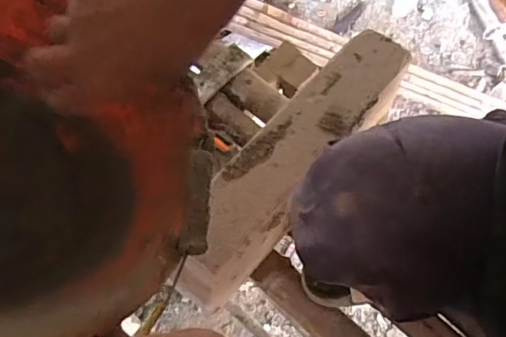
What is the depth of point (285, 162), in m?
0.541
